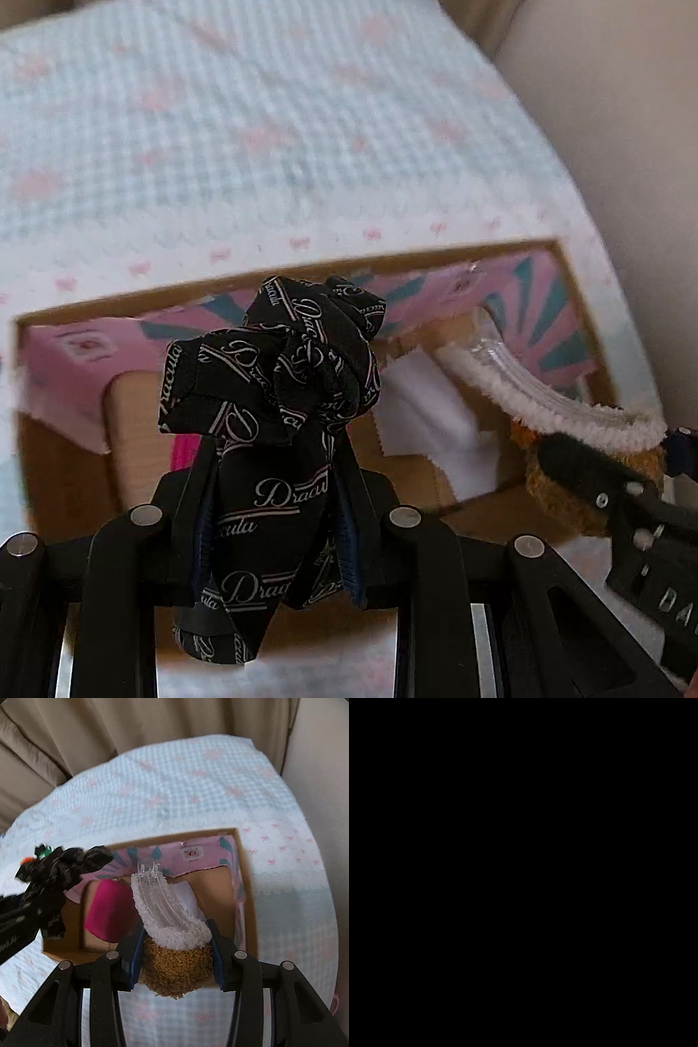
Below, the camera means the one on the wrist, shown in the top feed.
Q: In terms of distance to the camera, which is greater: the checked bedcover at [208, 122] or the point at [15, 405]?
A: The farther one is the checked bedcover at [208, 122].
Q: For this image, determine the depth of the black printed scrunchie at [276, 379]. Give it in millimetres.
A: About 107 millimetres.
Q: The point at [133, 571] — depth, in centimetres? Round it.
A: That's 6 centimetres.
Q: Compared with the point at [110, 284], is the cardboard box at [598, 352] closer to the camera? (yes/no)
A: Yes.
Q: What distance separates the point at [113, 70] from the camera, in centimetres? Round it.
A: I'd say 30 centimetres.
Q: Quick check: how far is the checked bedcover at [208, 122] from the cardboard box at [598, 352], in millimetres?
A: 353 millimetres or so.
